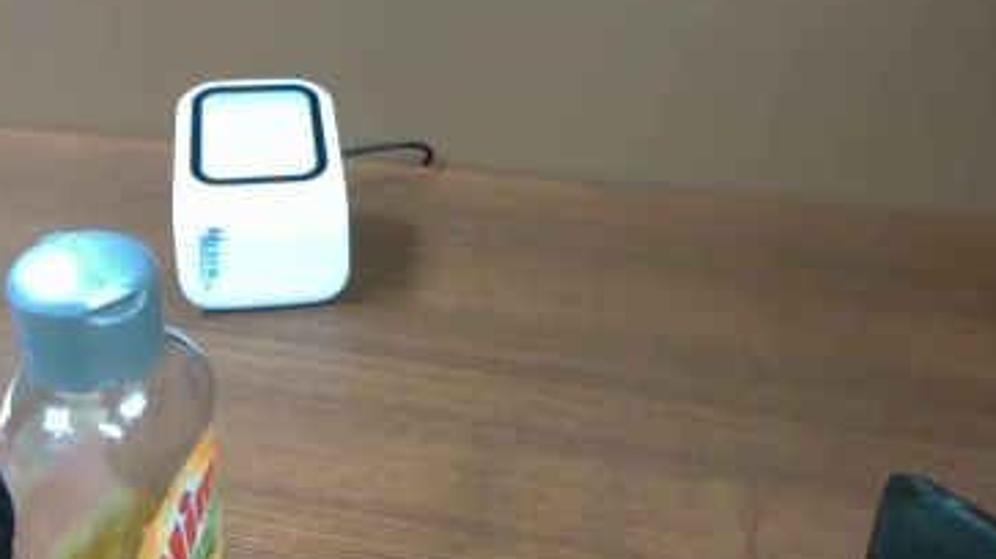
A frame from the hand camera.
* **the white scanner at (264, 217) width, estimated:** 8.8 centimeters
